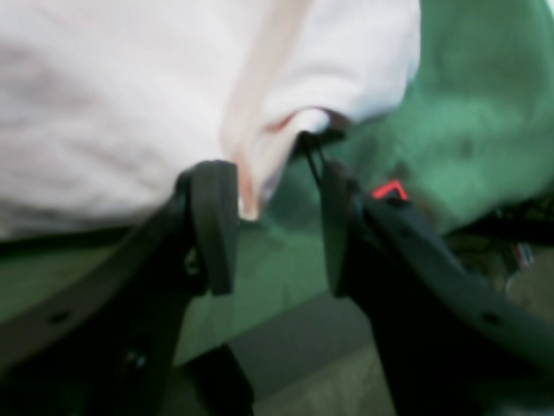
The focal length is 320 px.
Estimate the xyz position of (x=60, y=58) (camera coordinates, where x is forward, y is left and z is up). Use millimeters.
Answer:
(155, 107, 74)

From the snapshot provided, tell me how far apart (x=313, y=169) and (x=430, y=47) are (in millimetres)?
109

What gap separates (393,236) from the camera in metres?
0.076

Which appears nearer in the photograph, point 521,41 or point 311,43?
point 311,43

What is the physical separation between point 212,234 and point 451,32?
0.689 feet

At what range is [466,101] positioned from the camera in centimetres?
20.5

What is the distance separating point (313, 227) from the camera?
0.630 ft

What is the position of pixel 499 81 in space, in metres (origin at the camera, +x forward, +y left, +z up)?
(0.207, -0.146, 0.083)

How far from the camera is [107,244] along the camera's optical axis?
6.73 inches

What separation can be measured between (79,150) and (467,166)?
229 millimetres

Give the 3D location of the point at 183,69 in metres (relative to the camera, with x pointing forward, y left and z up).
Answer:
(0.172, 0.051, 0.075)

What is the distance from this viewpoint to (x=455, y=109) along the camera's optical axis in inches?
8.03

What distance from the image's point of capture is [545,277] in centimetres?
104.0

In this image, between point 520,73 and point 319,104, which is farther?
point 520,73

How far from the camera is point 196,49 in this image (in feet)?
0.567

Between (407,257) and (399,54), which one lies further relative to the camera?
(399,54)

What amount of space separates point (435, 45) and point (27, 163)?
24.0 centimetres

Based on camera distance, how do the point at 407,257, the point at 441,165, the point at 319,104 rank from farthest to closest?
1. the point at 441,165
2. the point at 319,104
3. the point at 407,257

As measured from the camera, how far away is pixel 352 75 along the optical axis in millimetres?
155

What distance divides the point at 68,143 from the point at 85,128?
0.034ft

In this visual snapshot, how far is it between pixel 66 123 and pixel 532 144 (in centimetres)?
28.3

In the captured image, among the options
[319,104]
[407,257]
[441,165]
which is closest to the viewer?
[407,257]

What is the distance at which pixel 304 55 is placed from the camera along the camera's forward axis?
0.513 feet
